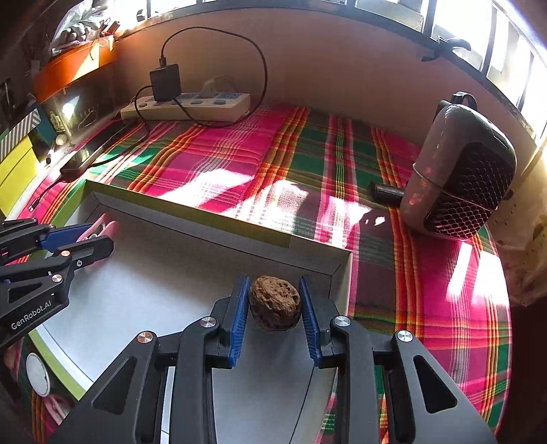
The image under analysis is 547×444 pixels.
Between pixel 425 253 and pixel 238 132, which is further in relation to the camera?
pixel 238 132

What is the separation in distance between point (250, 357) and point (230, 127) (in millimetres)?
273

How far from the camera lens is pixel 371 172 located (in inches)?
9.04

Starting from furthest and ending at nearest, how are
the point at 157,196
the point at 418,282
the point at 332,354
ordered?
1. the point at 157,196
2. the point at 418,282
3. the point at 332,354

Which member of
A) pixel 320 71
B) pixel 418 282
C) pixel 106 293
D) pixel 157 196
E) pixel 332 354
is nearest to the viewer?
pixel 332 354

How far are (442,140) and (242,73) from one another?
35.4 cm

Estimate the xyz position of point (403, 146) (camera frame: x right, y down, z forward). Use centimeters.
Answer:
(22.7, -14.3, 29.2)

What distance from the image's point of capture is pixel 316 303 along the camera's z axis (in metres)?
0.089

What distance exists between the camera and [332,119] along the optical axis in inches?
12.40

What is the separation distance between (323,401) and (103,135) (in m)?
0.437

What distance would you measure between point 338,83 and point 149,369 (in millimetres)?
413

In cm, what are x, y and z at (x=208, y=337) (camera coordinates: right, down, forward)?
(-2.4, 4.1, 6.9)

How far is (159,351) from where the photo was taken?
0.061 meters

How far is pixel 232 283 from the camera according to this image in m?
0.134

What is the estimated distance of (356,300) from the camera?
0.135 m

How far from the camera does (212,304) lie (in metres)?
0.125

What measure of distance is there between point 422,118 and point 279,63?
0.909ft

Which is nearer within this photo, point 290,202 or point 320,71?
point 290,202

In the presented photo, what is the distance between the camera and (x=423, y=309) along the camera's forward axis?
0.423 ft

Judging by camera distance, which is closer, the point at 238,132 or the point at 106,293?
the point at 106,293

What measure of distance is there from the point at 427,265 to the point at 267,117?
0.293 m

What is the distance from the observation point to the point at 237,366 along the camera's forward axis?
0.104 meters

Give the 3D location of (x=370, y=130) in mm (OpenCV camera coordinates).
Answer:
(171, -171, 309)
